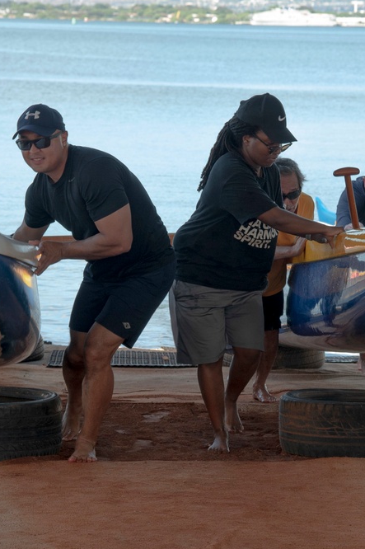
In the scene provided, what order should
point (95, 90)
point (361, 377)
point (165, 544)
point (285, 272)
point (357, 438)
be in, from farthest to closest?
point (95, 90) > point (361, 377) > point (285, 272) > point (357, 438) > point (165, 544)

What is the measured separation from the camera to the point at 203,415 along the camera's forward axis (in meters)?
8.77

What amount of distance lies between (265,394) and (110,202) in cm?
299

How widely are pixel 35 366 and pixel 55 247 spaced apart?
12.9ft

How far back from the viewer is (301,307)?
7919 mm

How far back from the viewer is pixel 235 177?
7083 mm

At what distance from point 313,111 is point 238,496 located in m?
44.2

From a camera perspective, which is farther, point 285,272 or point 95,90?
point 95,90

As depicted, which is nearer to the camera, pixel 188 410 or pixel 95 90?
pixel 188 410

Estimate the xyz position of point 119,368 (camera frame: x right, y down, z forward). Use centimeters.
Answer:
(-49, 73, 1083)

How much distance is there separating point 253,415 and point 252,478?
74.7 inches

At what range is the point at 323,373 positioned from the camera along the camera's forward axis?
1084cm

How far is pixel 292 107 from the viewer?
52.2 m

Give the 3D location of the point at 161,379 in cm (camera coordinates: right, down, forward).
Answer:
(-16, 78, 1019)

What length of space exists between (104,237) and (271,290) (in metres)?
2.24

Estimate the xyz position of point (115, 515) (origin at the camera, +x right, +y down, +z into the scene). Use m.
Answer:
(-0.31, 1.10, 6.28)

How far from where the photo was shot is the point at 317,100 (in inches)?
2205

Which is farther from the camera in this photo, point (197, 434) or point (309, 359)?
point (309, 359)

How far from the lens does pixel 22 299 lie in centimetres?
778

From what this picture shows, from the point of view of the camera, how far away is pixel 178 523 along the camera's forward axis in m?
6.17

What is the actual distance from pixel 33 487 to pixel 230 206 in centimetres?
173

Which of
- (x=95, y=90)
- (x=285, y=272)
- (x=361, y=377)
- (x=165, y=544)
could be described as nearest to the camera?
(x=165, y=544)

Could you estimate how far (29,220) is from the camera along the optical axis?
24.0 ft
